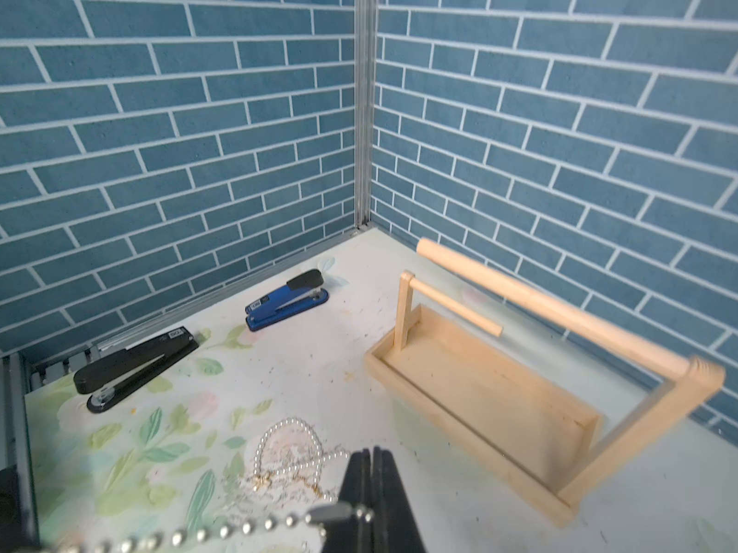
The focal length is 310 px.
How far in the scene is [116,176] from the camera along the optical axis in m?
0.48

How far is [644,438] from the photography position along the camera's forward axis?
251 mm

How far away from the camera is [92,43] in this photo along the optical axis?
1.328ft

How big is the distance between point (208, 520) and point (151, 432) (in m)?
0.15

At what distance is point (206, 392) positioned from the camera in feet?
1.49

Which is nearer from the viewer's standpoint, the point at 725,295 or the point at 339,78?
the point at 725,295

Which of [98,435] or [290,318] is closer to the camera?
[98,435]

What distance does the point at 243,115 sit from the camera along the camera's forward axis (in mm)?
569

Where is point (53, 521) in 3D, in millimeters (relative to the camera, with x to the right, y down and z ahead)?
(-350, 253, 329)

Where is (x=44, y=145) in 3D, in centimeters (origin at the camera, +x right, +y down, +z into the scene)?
(-43.3, -16.2, 41.2)

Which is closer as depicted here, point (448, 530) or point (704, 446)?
point (448, 530)

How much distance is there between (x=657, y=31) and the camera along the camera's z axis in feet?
1.23

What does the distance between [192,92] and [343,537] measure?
0.61 meters

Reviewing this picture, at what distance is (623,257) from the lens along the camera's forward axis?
0.48 m

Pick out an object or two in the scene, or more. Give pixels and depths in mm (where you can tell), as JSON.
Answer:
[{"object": "blue stapler", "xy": [287, 298], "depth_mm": 563}, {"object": "pearl necklace", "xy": [289, 445]}, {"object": "jewelry display stand", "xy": [492, 383], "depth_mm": 495}, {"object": "black stapler", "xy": [135, 367], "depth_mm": 439}]

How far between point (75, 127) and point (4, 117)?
2.54 inches

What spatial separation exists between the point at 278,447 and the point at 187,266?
15.85 inches

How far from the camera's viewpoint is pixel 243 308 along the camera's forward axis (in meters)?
0.59
